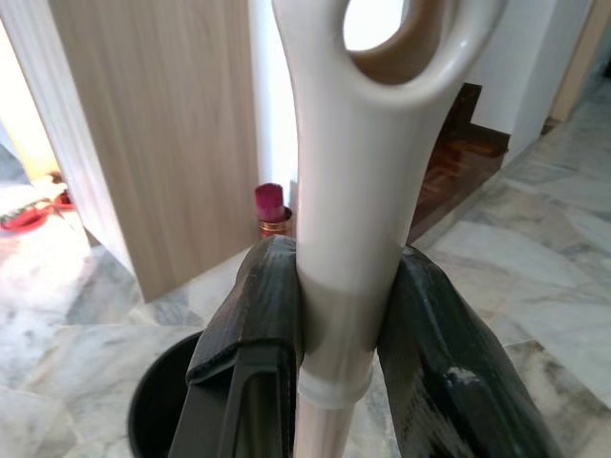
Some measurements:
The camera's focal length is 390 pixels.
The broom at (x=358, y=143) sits 0.06 m from the camera.
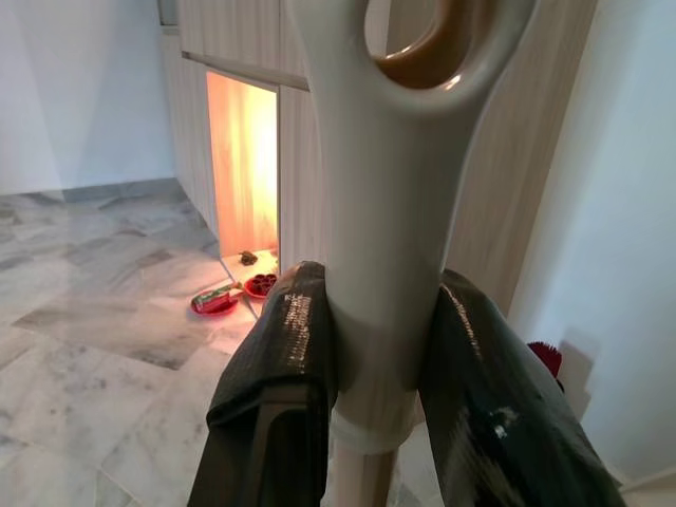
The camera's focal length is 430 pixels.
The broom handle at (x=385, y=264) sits 0.07 m from the camera.
